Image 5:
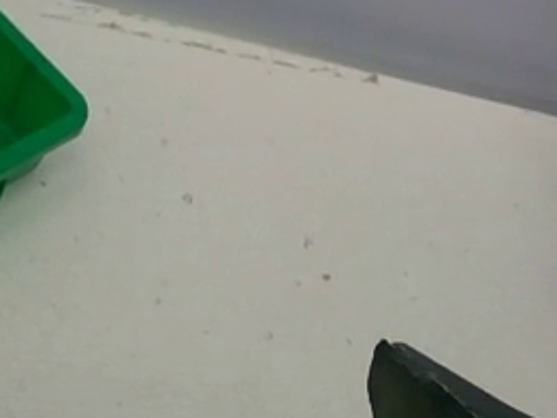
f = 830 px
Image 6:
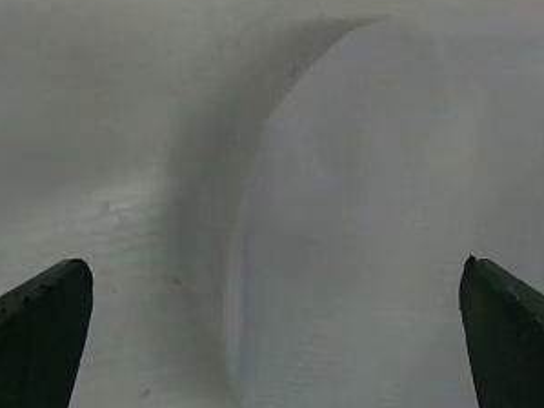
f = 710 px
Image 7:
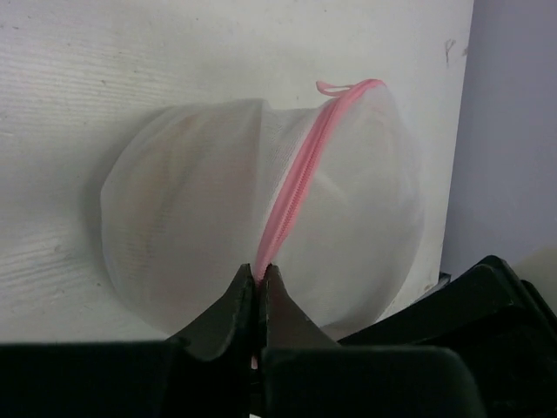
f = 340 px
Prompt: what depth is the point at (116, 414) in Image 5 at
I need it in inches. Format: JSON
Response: {"result_in": 17.5}

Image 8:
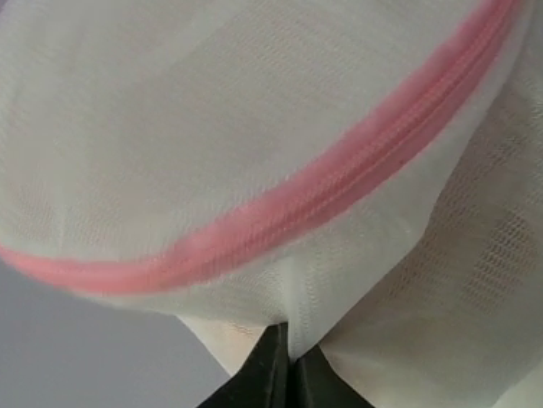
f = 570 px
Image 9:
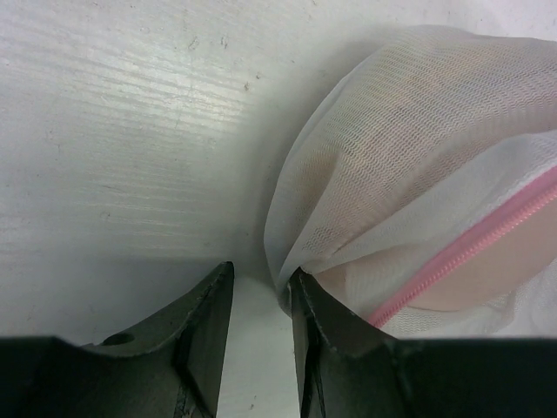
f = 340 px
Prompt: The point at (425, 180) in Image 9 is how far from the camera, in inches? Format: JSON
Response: {"result_in": 5.0}

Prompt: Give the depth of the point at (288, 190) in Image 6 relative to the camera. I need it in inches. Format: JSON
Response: {"result_in": 9.0}

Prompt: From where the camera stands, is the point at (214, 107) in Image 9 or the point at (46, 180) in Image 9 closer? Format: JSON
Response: {"result": "point at (46, 180) in Image 9"}

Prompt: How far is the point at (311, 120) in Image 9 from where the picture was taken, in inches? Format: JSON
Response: {"result_in": 5.8}

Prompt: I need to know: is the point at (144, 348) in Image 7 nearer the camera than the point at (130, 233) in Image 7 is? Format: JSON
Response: {"result": true}

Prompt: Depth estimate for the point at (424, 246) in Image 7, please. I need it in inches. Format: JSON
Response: {"result_in": 24.5}

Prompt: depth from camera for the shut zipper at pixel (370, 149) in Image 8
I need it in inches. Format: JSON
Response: {"result_in": 4.3}

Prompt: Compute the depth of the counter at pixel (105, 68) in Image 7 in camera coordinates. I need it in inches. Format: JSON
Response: {"result_in": 7.9}

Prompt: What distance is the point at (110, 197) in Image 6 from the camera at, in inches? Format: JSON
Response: {"result_in": 8.8}

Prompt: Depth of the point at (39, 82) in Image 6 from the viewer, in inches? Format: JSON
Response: {"result_in": 8.1}

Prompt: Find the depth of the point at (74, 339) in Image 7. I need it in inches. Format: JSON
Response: {"result_in": 8.5}

